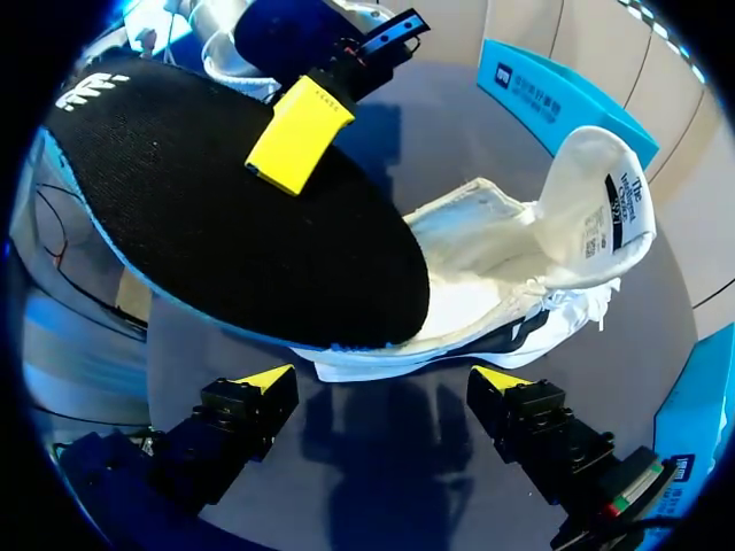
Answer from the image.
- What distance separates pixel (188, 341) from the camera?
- 0.190 m
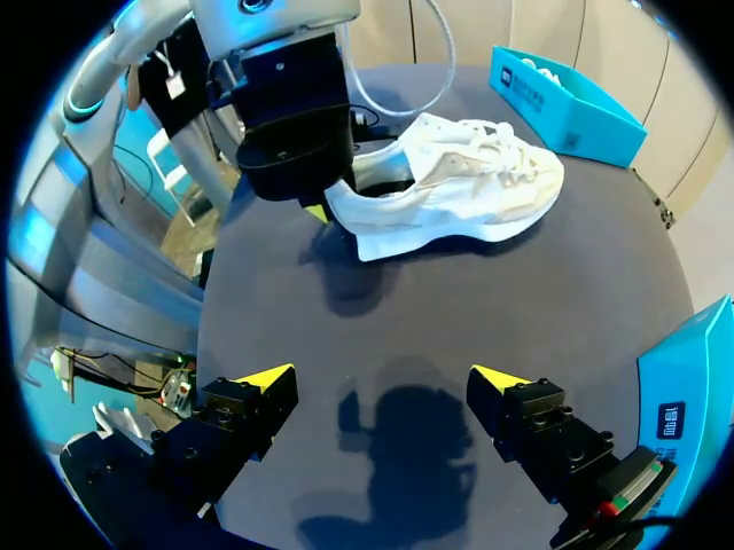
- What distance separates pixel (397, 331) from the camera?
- 0.256 m
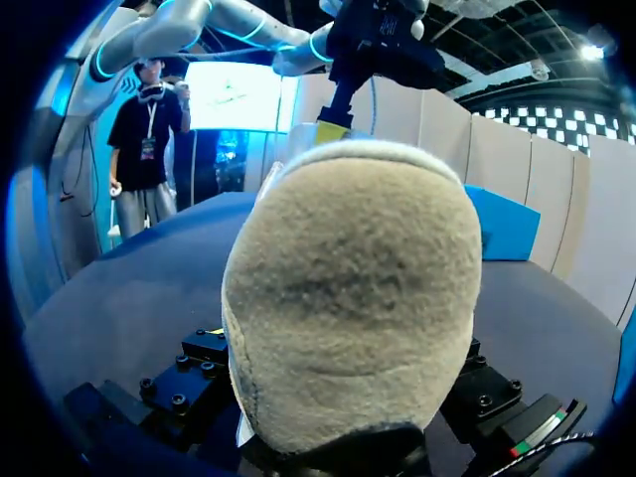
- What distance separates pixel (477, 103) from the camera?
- 3.396 m
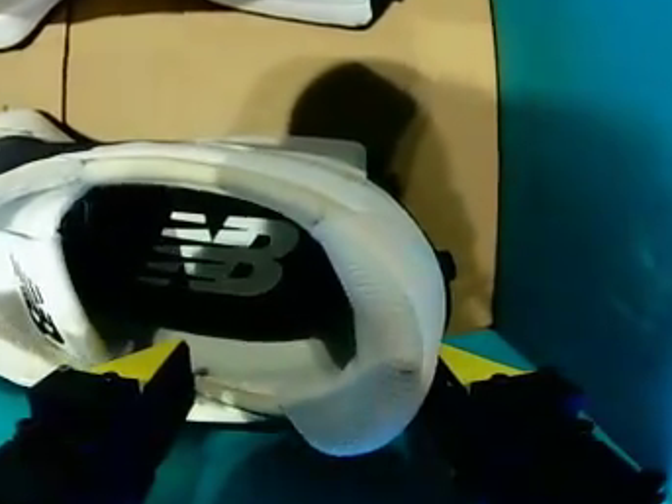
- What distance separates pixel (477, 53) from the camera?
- 0.168 m
